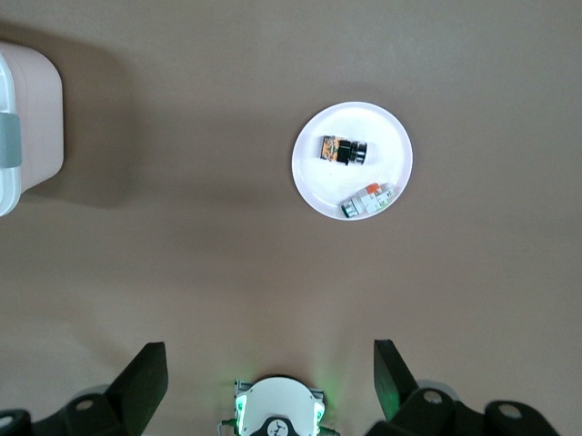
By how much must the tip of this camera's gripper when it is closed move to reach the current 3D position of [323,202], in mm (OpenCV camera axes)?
(60, -88, 415)

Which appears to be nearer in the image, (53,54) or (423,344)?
(53,54)

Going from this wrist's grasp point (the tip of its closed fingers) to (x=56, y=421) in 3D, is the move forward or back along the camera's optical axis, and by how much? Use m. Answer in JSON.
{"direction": "back", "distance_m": 0.064}

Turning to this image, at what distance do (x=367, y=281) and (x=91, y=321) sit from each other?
0.546 m

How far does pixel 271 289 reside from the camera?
2.130 feet

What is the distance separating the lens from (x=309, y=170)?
562 millimetres

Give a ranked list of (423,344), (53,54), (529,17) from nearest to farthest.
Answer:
(529,17) < (53,54) < (423,344)

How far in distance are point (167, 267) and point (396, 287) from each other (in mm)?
418

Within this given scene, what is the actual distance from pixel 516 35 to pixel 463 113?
118mm

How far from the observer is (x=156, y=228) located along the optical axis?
0.613 meters

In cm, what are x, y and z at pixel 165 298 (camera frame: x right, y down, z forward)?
(-24.3, 15.0, 66.6)

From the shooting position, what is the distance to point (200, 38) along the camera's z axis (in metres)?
0.503

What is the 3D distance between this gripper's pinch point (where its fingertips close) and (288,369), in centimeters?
60.6

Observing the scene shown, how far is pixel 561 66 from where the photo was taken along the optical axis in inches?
19.57

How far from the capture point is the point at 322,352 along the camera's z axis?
0.698m

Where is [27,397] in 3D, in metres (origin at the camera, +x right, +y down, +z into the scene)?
(-0.591, 0.397, 0.778)

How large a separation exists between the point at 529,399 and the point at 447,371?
0.190 meters

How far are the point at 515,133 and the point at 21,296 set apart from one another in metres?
0.923

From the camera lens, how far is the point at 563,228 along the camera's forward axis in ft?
1.913

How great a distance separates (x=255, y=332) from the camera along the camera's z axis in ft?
2.252

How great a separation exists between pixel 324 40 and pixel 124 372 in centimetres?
49.6

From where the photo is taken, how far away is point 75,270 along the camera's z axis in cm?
65.1

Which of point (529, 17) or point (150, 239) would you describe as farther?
point (150, 239)

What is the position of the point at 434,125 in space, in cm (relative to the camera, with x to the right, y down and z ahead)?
(21.5, -14.3, 53.3)

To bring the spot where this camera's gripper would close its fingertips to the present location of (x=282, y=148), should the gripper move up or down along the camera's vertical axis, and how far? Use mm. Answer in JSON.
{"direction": "up", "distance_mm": 172}

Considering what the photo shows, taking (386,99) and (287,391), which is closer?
(386,99)

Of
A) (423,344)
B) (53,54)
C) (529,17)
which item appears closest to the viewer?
(529,17)
